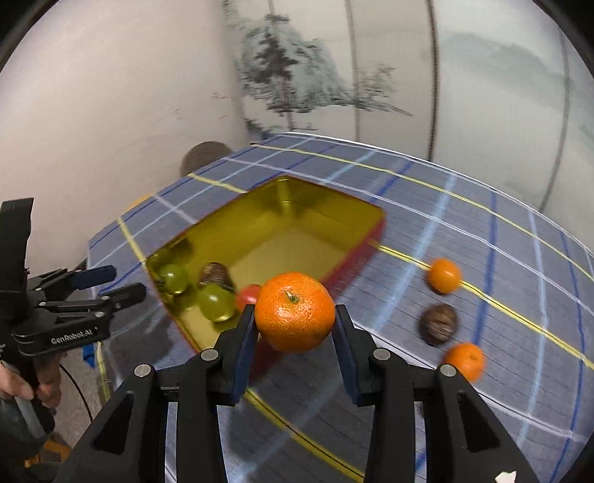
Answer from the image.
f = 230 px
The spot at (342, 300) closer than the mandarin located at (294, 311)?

no

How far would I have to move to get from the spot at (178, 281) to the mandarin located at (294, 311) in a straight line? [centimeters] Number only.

18.8

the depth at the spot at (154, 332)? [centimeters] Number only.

20.7

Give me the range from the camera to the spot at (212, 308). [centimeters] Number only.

19.7

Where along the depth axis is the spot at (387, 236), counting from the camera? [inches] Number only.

11.2

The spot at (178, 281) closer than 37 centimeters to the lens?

yes

